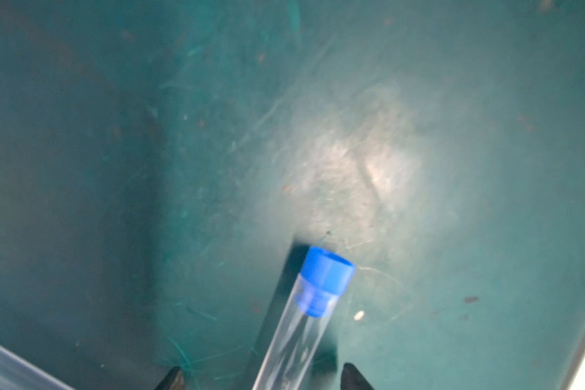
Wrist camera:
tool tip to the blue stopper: 1.7 inches.
